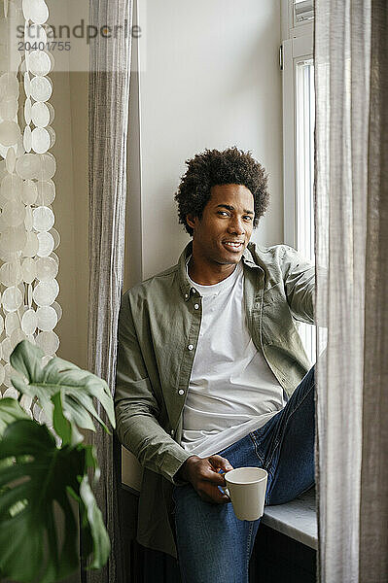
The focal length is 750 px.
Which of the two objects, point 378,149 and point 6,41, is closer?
point 378,149

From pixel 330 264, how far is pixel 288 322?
0.81 m

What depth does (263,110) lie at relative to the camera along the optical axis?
7.85 ft

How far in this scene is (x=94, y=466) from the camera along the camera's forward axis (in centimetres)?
100

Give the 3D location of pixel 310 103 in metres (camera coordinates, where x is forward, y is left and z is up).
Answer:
(2.38, -0.37, 0.60)

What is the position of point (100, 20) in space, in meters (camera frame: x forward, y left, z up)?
(1.97, 0.24, 0.71)

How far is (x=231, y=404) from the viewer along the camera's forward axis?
2.00 m

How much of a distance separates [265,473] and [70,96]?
57.0 inches

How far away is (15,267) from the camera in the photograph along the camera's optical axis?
77.0 inches

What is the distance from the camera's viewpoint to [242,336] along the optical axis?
2062mm

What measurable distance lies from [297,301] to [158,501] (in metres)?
0.68

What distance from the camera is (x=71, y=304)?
8.25ft

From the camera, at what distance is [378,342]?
47.1 inches

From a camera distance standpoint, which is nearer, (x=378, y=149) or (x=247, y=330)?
(x=378, y=149)

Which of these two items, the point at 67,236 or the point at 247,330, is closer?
the point at 247,330

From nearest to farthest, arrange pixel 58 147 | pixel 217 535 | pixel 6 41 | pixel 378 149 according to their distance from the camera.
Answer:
pixel 378 149, pixel 217 535, pixel 6 41, pixel 58 147

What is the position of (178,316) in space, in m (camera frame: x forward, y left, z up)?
(2.05, 0.04, -0.07)

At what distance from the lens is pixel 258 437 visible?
1.90 meters

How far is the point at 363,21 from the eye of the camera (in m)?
1.21

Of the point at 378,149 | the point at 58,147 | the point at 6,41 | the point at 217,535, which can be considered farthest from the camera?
the point at 58,147

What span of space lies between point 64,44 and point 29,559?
6.08 feet

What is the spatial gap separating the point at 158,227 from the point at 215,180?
0.80ft

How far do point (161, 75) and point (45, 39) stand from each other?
0.40 m
